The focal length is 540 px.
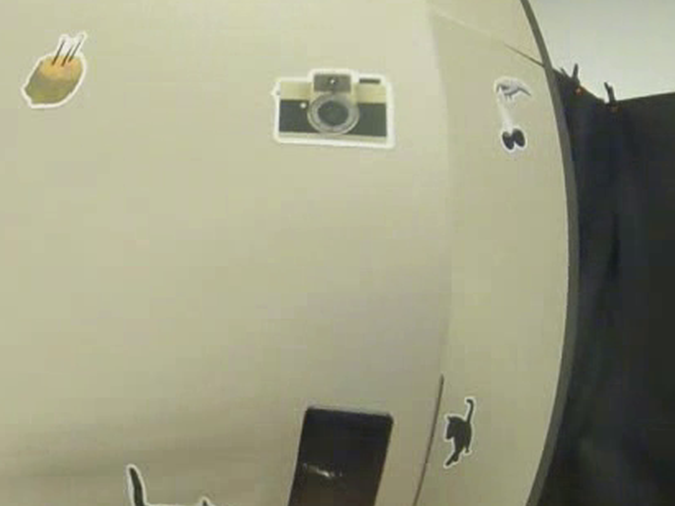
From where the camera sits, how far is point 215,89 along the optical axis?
0.737 feet

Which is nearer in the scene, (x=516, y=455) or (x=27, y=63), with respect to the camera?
(x=27, y=63)

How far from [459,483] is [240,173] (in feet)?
0.98

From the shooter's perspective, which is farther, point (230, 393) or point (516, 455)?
point (516, 455)

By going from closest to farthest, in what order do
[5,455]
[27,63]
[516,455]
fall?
[5,455] → [27,63] → [516,455]

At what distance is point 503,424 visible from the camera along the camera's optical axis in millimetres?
383

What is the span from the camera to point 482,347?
365mm

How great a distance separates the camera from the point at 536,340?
0.41 m

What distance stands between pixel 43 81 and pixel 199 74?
8.4 cm

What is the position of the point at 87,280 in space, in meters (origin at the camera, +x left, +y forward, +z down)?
(0.109, 0.211, 0.013)

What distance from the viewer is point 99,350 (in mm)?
207

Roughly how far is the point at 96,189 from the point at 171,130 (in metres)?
0.05

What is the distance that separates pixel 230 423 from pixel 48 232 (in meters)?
0.13

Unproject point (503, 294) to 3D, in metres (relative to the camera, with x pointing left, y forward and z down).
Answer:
(-0.127, 0.382, 0.030)

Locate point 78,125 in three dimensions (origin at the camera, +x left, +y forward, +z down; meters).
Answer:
(0.118, 0.222, -0.073)

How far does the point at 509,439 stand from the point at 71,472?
0.33 meters

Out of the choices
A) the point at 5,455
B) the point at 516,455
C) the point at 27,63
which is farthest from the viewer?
the point at 516,455

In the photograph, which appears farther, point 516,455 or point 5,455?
point 516,455

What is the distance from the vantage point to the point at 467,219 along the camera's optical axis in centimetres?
36.4

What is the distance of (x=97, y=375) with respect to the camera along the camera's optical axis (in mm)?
205

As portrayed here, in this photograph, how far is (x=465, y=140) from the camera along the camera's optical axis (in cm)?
37.6

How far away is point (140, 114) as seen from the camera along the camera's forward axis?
22.3cm
